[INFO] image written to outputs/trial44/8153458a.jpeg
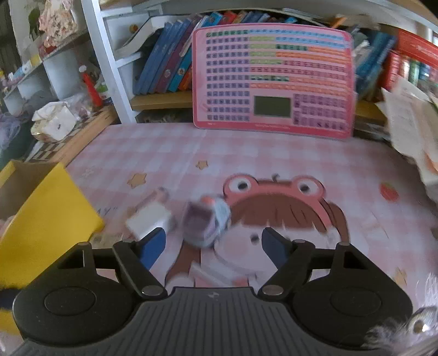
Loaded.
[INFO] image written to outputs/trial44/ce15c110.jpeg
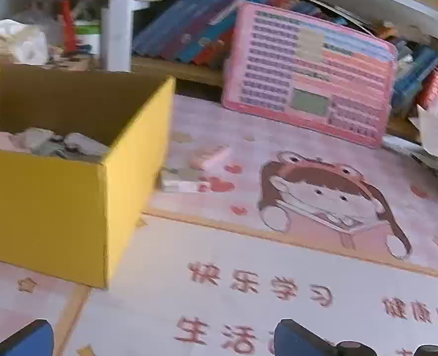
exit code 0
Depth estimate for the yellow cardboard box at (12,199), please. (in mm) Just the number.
240
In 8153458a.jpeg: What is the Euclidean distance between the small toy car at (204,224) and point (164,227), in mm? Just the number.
57
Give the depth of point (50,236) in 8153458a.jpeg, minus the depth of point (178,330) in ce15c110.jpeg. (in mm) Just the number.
-90
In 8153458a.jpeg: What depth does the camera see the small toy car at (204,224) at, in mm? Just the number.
203
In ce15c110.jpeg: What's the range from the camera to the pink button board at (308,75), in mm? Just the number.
667
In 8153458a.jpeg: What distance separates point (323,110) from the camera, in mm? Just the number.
317
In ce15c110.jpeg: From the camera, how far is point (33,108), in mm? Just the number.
431
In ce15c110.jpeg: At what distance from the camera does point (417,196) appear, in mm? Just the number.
554
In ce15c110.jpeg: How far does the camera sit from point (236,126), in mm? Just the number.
618
